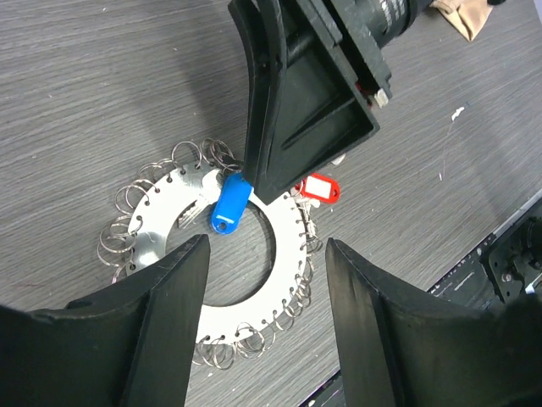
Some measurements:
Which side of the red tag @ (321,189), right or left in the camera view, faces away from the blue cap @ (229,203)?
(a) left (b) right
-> (b)
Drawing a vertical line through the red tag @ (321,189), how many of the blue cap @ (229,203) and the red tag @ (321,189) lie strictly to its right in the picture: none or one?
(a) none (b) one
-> (a)
